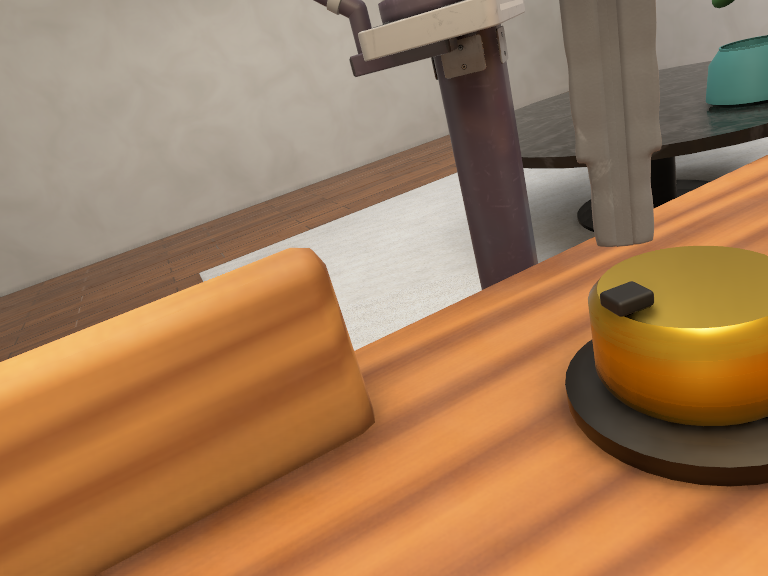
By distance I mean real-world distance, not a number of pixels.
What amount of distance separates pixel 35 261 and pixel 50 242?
18.1 centimetres

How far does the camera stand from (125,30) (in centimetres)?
394.0

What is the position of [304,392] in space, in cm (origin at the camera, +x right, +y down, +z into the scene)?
(-4.5, 5.9, 30.7)

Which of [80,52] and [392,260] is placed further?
[80,52]

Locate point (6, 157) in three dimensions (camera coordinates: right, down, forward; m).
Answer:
(-2.673, -0.924, 3.852)

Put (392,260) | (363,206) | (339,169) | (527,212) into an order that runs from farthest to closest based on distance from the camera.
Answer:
(339,169) → (363,206) → (392,260) → (527,212)

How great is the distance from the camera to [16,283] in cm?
409.1

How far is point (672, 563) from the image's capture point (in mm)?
212

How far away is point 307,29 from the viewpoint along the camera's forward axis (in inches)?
175.56

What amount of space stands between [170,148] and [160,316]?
444.6 centimetres

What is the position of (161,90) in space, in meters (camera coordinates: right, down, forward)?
(-1.693, -1.503, 4.141)

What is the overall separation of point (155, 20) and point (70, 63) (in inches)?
26.57

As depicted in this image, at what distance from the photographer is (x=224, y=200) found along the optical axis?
4.557 meters

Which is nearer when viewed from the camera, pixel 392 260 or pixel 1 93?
pixel 392 260

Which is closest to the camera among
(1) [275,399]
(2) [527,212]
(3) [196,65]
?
(1) [275,399]

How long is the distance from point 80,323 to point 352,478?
322.8 cm

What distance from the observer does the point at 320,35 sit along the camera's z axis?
451.5cm

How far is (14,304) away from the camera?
12.421 ft

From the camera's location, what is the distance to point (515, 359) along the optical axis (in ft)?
1.181

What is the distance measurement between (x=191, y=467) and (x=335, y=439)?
0.267ft

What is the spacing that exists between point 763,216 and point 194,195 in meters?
4.465

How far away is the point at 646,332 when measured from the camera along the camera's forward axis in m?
0.240

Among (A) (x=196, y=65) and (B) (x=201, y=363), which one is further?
(A) (x=196, y=65)
